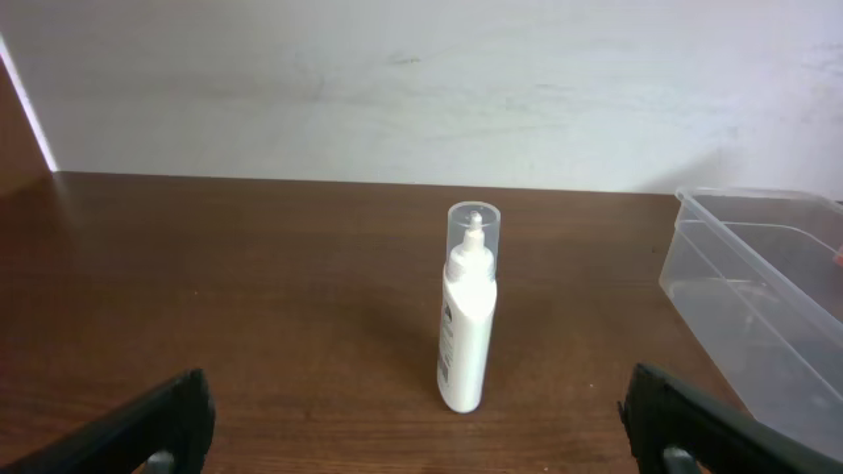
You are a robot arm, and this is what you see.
Prompt: Where is the bottle left-right relative to the gripper fingers, and how far? Report lengths in metres. Format: JSON Use signs: + is right.
Response: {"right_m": 0.027}

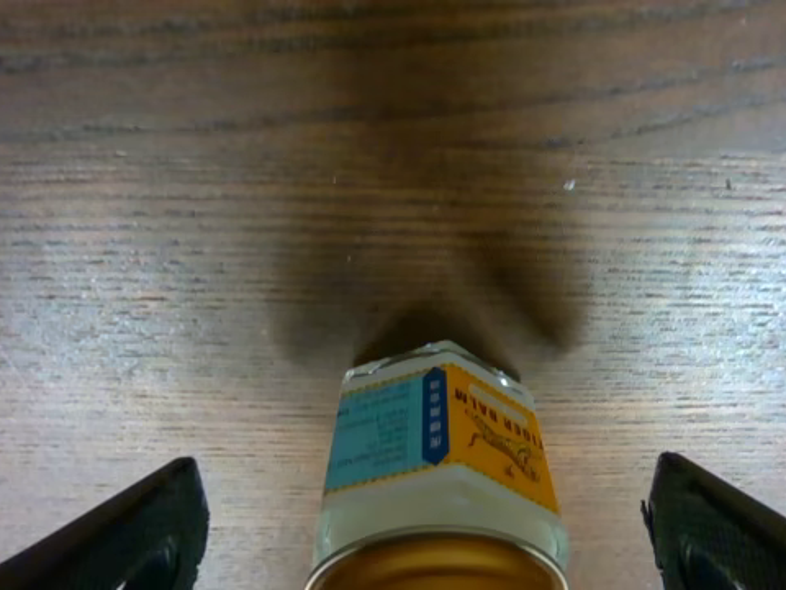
Prompt: Where is the container at <439, 490> left-right relative to the gripper fingers, and how far? Report lengths in metres. Format: JSON Positive means right.
Response: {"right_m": 0.002}

